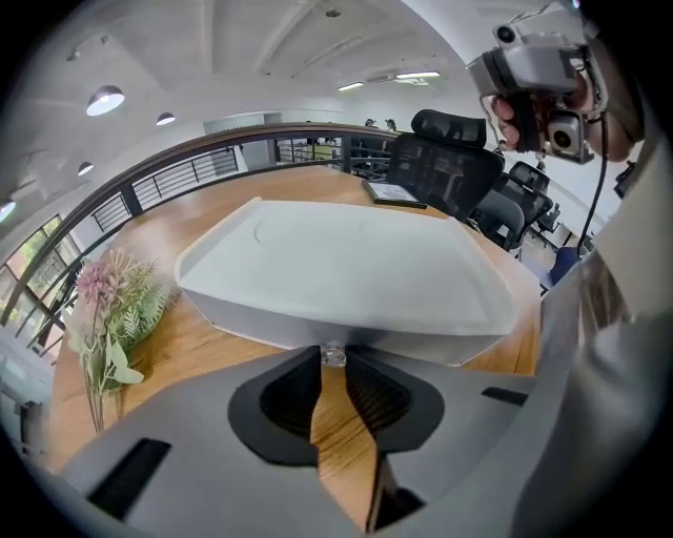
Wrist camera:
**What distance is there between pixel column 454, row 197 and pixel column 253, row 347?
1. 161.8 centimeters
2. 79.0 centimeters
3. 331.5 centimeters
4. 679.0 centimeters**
2. 79.0 centimeters

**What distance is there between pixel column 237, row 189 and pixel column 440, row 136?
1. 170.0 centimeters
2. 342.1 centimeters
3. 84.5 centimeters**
3. 84.5 centimeters

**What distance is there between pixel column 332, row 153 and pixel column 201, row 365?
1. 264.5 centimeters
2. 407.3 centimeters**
2. 407.3 centimeters

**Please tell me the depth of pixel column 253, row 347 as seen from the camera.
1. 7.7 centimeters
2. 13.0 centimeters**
2. 13.0 centimeters

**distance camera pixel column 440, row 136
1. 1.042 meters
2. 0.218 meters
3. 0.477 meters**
3. 0.477 meters

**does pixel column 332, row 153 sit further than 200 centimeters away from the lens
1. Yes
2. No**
1. Yes

